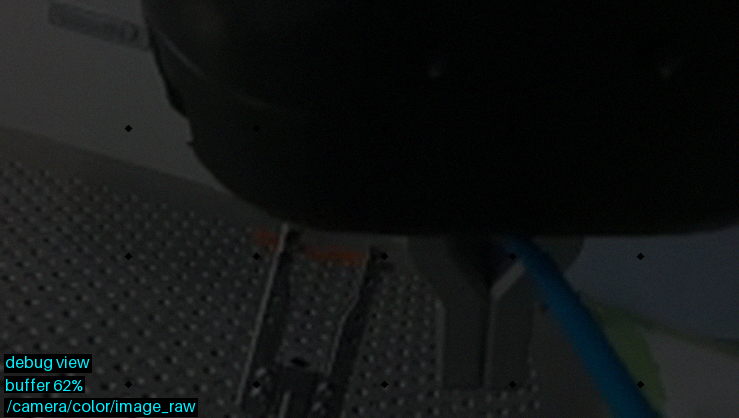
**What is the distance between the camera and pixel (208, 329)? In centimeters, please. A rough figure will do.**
approx. 58 centimeters

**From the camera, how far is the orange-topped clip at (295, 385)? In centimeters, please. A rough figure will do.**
approx. 32 centimeters

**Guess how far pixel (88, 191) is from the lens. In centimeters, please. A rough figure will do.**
approx. 72 centimeters

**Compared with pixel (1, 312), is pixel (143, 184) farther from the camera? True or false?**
true

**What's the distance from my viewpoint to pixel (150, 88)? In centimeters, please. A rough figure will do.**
approx. 124 centimeters

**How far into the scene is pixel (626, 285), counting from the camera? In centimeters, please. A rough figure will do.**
approx. 84 centimeters

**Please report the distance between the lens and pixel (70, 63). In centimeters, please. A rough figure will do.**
approx. 124 centimeters

